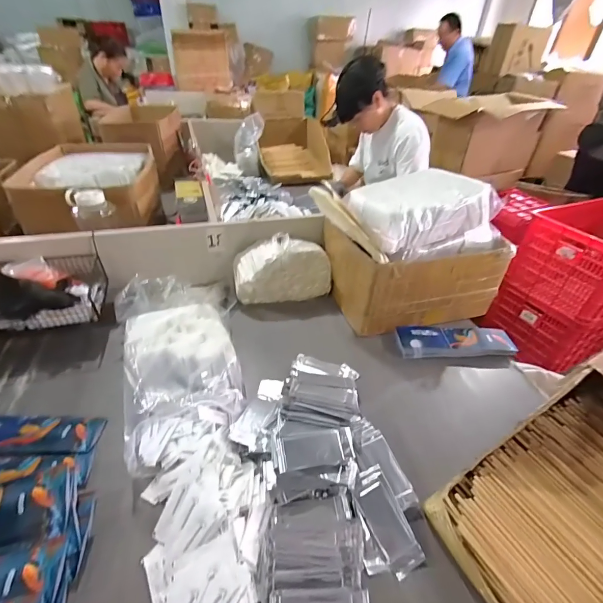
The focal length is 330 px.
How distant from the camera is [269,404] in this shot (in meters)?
0.63

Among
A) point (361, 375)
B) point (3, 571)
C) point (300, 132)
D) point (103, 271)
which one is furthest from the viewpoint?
point (300, 132)

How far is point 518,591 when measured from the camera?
16.19 inches

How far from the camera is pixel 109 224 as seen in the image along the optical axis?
901mm

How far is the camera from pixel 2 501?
463 millimetres

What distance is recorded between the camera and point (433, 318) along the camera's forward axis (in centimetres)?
89.2

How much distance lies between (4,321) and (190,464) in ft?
1.74

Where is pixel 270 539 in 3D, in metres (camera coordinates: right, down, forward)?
(-0.043, 0.326, 0.458)

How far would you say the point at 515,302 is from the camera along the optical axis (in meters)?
1.63

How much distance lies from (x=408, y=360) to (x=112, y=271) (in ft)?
2.49

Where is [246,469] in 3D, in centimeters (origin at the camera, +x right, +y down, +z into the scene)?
(-8.8, 27.0, 53.5)

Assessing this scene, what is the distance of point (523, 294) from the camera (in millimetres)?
1590

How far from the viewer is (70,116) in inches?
63.01

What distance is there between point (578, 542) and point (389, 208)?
63.3 cm

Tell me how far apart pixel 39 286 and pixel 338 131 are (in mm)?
2044

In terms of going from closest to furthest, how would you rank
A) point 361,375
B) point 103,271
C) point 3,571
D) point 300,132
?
point 3,571 → point 361,375 → point 103,271 → point 300,132

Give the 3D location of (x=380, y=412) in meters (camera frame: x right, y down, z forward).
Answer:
(0.159, 0.222, 0.667)

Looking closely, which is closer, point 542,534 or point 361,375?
point 542,534

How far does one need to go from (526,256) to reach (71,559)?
1812 mm

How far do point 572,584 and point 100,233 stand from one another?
1.04 metres

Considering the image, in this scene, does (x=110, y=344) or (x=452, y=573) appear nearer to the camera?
(x=452, y=573)

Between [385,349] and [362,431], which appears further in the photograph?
[385,349]

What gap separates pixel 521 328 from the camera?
5.383ft
